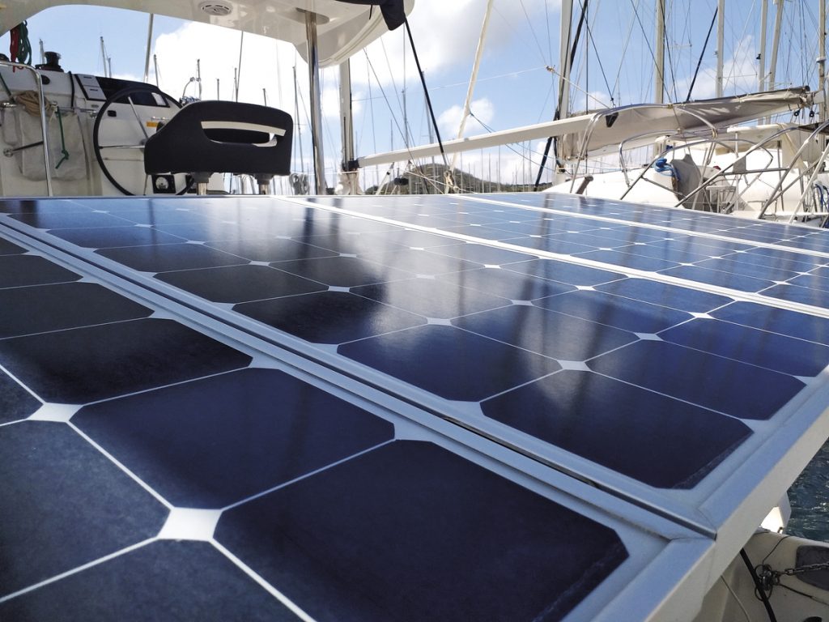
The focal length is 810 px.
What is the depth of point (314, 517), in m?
0.373
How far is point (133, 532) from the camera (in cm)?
36.6
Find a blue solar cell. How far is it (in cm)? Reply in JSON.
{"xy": [229, 434], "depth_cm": 39.5}
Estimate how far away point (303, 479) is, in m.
0.382
